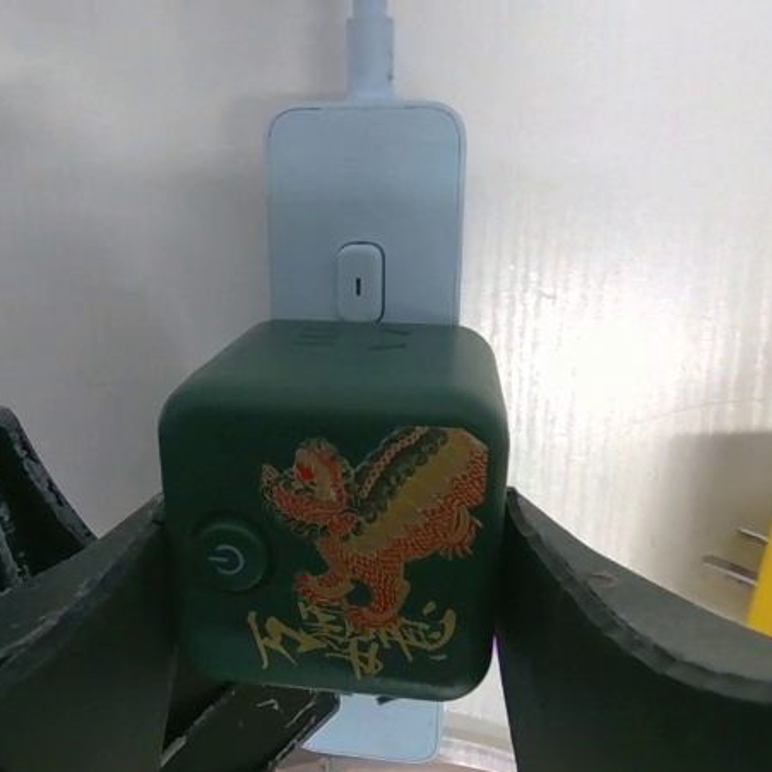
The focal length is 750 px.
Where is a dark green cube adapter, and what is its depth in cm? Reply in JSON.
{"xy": [336, 437], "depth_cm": 11.0}
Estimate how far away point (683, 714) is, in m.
0.06
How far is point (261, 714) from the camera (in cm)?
17.0
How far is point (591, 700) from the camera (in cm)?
8.6
